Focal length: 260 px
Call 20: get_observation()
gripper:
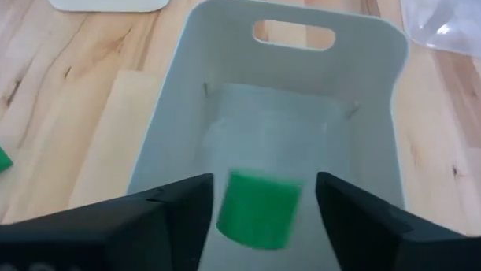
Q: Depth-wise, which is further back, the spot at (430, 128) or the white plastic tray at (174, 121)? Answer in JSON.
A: {"result": "spot at (430, 128)"}
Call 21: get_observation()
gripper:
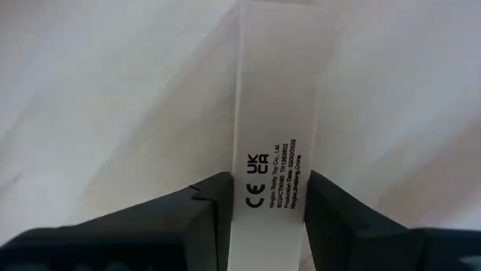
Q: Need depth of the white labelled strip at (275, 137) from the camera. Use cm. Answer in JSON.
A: {"result_cm": 10.5}
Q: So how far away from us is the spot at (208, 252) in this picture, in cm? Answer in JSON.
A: {"result_cm": 6.2}
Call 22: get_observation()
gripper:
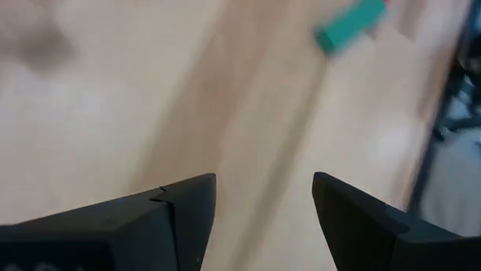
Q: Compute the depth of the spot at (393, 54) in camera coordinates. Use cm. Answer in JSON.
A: {"result_cm": 25.2}
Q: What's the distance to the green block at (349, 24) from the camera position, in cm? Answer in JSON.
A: {"result_cm": 22.4}
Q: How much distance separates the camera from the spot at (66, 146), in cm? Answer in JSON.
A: {"result_cm": 15.8}
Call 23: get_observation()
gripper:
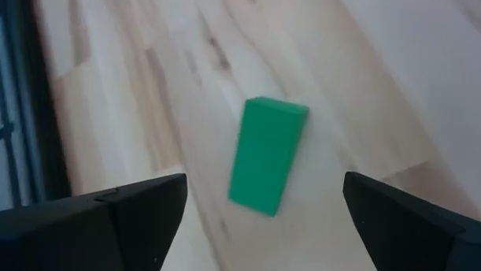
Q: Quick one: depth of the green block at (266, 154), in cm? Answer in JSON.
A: {"result_cm": 13.5}
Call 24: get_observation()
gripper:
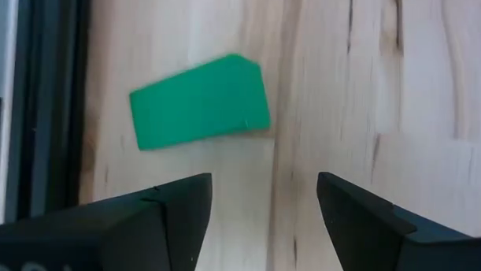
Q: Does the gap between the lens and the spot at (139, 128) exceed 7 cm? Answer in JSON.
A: {"result": true}
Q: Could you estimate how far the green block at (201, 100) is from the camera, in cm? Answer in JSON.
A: {"result_cm": 10.9}
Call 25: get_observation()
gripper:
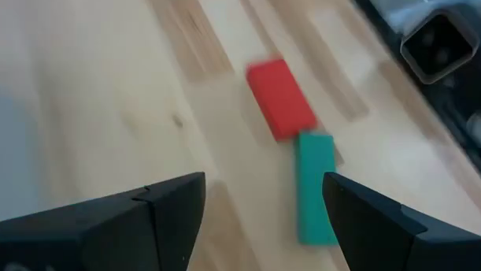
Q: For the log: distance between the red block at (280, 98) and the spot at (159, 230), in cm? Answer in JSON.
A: {"result_cm": 14.8}
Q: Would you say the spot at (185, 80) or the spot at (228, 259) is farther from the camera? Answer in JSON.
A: {"result": "spot at (185, 80)"}
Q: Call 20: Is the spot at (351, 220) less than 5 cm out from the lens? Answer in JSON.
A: {"result": false}
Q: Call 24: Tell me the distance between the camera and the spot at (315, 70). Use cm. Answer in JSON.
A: {"result_cm": 11.5}
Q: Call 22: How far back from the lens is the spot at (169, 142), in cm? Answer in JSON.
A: {"result_cm": 17.9}
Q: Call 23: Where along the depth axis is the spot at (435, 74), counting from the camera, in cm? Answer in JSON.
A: {"result_cm": 12.9}
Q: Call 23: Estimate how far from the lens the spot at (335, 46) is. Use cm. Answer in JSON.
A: {"result_cm": 14.8}
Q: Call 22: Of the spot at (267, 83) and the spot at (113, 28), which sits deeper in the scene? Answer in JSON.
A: {"result": "spot at (267, 83)"}
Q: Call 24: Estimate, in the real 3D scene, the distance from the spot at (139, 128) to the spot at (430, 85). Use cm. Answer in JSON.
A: {"result_cm": 13.2}
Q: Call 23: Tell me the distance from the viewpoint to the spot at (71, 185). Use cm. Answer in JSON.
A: {"result_cm": 19.6}
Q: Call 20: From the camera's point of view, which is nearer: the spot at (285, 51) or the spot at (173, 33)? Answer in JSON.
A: {"result": "spot at (285, 51)"}
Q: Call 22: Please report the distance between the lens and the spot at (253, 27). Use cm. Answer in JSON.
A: {"result_cm": 20.5}
